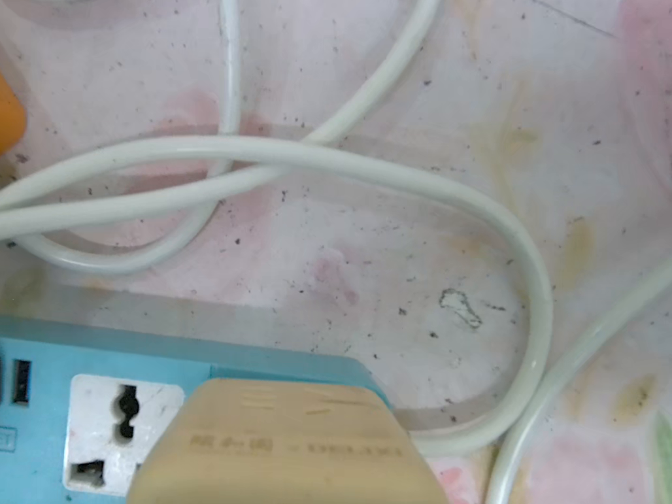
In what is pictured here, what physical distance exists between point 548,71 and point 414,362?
0.357ft

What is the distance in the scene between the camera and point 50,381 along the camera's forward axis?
0.12 metres

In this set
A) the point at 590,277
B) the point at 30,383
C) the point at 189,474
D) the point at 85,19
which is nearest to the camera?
the point at 189,474

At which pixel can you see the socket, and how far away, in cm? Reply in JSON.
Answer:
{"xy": [117, 344], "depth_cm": 12.8}

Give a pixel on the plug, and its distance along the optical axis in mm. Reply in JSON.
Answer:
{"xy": [285, 455], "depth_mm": 70}

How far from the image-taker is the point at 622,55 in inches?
7.14

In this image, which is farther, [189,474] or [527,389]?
[527,389]

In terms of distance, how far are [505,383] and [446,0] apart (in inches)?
5.15

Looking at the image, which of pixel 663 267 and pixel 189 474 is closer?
pixel 189 474

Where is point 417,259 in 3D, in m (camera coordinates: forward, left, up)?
(0.167, -0.028, -0.003)

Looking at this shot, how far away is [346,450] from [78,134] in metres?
0.14

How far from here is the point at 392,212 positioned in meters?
0.17

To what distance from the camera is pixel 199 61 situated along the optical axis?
156 mm

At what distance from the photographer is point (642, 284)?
0.589ft

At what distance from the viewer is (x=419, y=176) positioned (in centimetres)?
15.5

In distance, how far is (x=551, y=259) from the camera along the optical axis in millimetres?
175

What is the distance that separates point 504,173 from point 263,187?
3.47 inches

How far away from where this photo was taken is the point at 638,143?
18.2 cm

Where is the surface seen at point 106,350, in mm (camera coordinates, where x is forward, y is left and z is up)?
(120, 68, -27)
